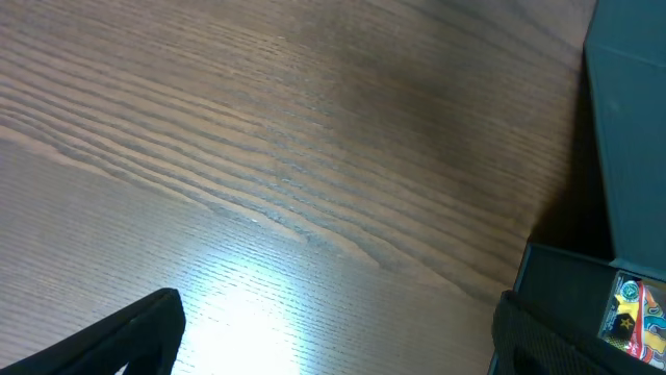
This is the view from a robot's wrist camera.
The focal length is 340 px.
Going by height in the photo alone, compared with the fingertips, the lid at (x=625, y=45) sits higher.
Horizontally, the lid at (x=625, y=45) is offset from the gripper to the right.
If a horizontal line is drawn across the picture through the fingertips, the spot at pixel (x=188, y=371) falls below it.
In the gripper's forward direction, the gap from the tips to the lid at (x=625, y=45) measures 8.8 inches.
